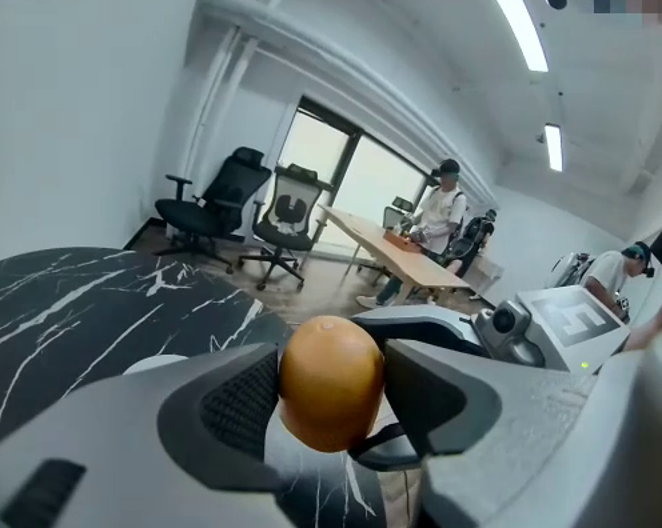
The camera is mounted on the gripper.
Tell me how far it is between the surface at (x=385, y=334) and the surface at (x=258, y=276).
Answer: Roughly 1.82 m in a straight line.
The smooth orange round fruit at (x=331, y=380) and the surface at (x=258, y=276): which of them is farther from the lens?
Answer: The surface at (x=258, y=276) is farther.
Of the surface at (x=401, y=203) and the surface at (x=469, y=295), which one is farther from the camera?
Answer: The surface at (x=469, y=295), by depth.
